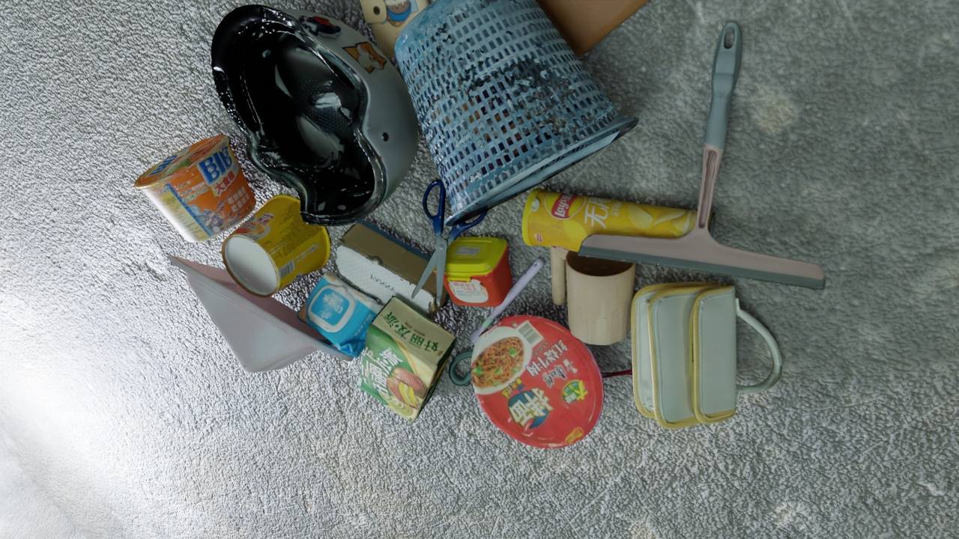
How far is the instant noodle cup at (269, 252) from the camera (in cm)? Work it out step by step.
Edge pixels: (248, 292), (323, 226)
Real span across the line of sight ≈ 15.2 cm
Apparent span = sqrt((323 - 248)^2 + (292 - 226)^2) = 100 px
Focal length ≈ 690 px
Depth = focal length * real span / apparent span = 690 * 15.2 / 100 = 104.9 cm
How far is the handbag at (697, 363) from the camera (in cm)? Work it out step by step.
Edge pixels: (632, 356), (781, 356)
Real span across the line of sight ≈ 17.4 cm
Apparent span = 781 - 632 = 149 px
Depth = focal length * real span / apparent span = 690 * 17.4 / 149 = 80.6 cm
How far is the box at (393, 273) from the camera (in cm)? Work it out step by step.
Edge pixels: (335, 249), (438, 307)
Real span across the line of sight ≈ 17.0 cm
Apparent span = sqrt((438 - 335)^2 + (307 - 249)^2) = 118 px
Depth = focal length * real span / apparent span = 690 * 17.0 / 118 = 99.4 cm
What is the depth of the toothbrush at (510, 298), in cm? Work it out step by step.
Edge pixels: (544, 258), (471, 340)
Real span across the line of sight ≈ 15.4 cm
Apparent span = sqrt((544 - 471)^2 + (340 - 258)^2) = 110 px
Depth = focal length * real span / apparent span = 690 * 15.4 / 110 = 96.6 cm
